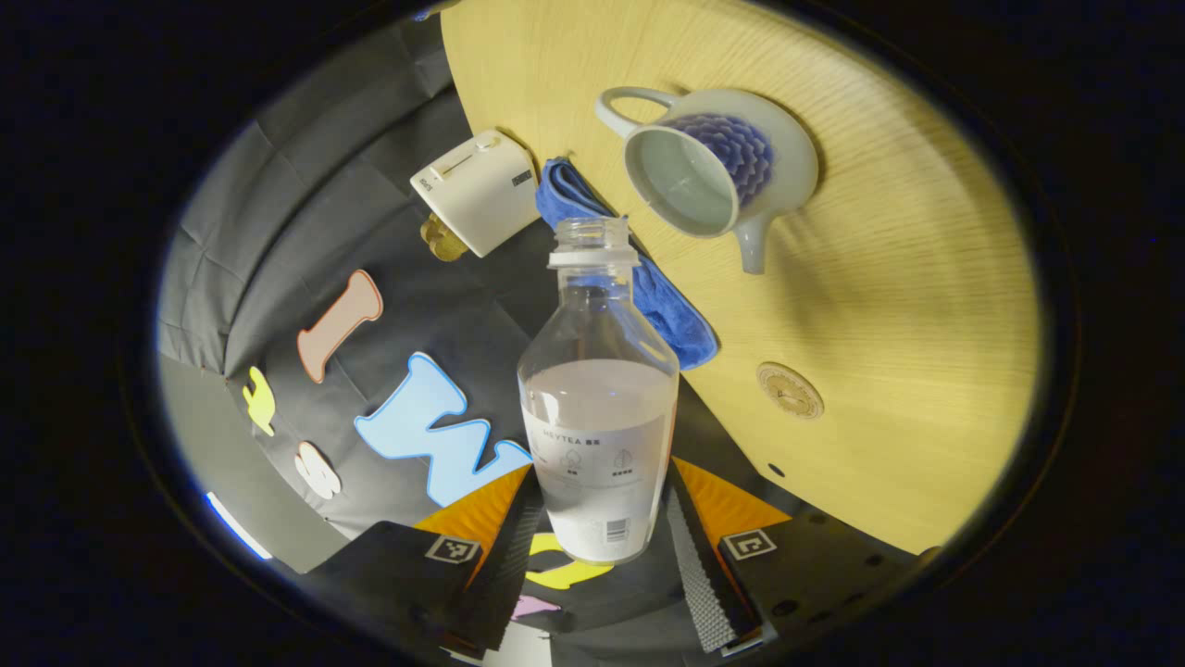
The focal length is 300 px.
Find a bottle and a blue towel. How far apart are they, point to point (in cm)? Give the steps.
Bottle: pixel (598, 367), depth ≈ 9.6 cm
Blue towel: pixel (566, 200), depth ≈ 30.2 cm
Gap across the image ≈ 19.3 cm
Depth gap = 30.2 − 9.6 = 20.6 cm
Total distance = √(gap across the image² + depth gap²) = √(19.3² + 20.6²) = 28.2 cm
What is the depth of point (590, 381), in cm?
9.3
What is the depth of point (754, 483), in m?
0.67
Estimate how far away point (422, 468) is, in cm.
52.8
